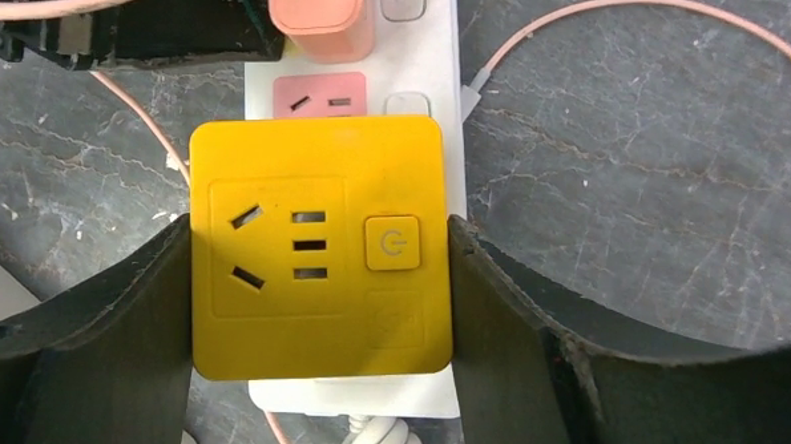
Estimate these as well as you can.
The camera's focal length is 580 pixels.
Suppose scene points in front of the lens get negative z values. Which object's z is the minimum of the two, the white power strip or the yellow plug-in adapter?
the white power strip

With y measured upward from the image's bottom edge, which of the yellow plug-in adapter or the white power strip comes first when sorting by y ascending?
the yellow plug-in adapter

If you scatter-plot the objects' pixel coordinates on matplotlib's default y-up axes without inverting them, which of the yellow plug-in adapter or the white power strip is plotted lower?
the white power strip

